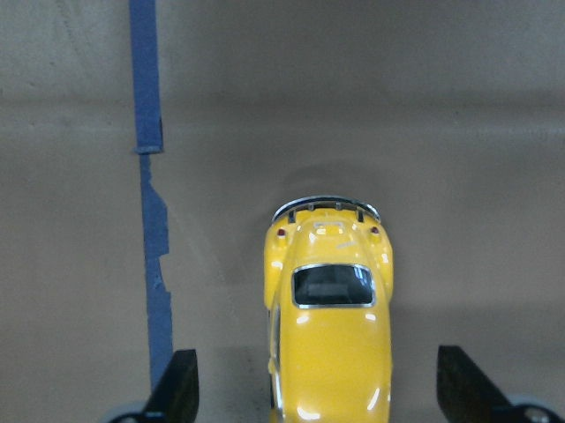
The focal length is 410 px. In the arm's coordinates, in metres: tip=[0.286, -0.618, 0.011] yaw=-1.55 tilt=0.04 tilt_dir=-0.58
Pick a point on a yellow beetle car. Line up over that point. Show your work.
Yellow beetle car: pixel (328, 250)
Spot straight below the gripper: (314, 359)
Gap right in the picture ≈ 0.005 m
Gap up in the picture ≈ 0.045 m
Picture right, in the arm's axes = (cos(yaw), sin(yaw)) = (cos(-1.55), sin(-1.55)) = (0.021, -1.000)
Picture up, in the arm's axes = (-sin(yaw), cos(yaw)) = (1.000, 0.021)
Move = gap right × picture right + gap up × picture up = 0.005 × (0.021, -1.000) + 0.045 × (1.000, 0.021) = (0.045, -0.004) m
Goal = tip + move = (0.286, -0.618) + (0.045, -0.004) = (0.331, -0.622) m
Distance to move = √(0.045² + (-0.004)²) = 0.045 m
Already lined up (within 0.02 m)? 0.045 ≥ 0.02, so no
